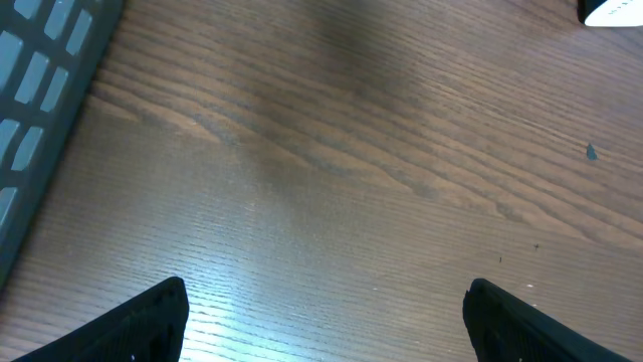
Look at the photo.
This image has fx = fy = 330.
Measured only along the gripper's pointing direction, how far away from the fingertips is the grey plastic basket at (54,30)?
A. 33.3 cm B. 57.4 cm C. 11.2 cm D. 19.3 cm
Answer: C. 11.2 cm
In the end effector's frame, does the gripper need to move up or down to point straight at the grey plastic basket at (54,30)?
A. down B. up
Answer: B. up
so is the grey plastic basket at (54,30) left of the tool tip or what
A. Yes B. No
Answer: A. Yes
